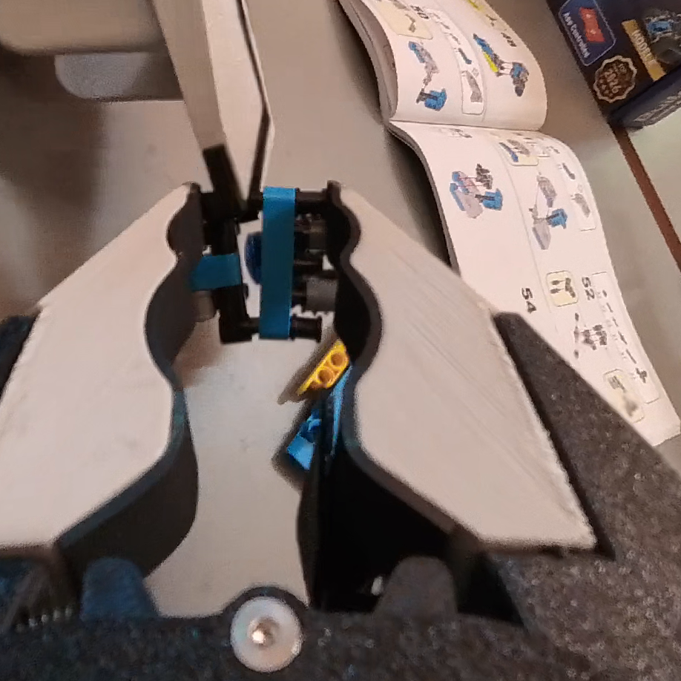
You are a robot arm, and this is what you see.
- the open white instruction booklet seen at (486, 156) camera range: 30.3 cm
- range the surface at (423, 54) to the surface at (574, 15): 21.5 cm
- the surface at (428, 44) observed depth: 29.6 cm
